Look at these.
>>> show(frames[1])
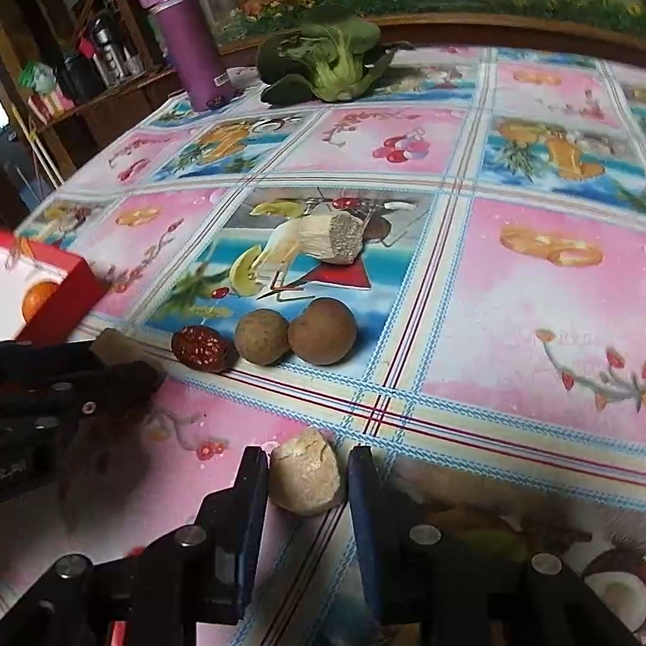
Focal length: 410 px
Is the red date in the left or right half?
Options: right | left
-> left
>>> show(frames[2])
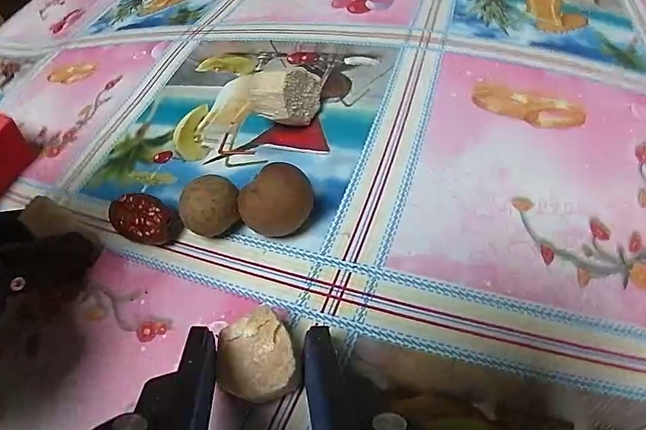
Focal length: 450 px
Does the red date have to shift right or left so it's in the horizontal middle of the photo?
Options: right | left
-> right
